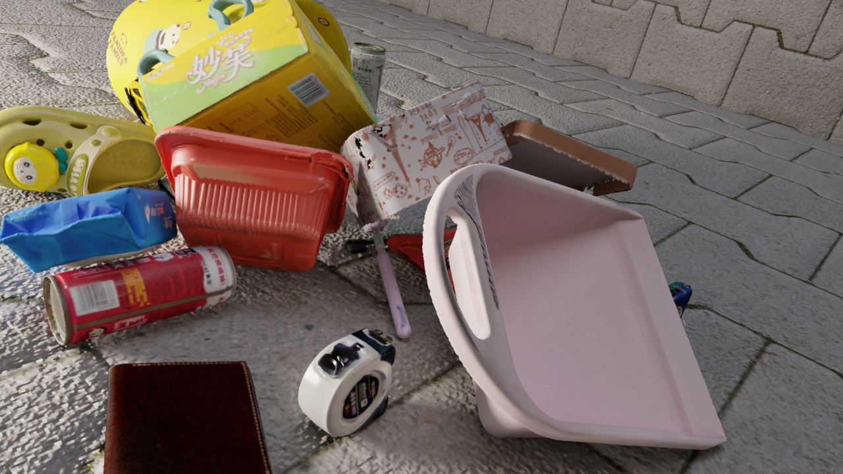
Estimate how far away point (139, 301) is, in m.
0.455
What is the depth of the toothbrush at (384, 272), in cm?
60.7
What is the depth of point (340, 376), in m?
0.403
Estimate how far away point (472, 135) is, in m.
0.540
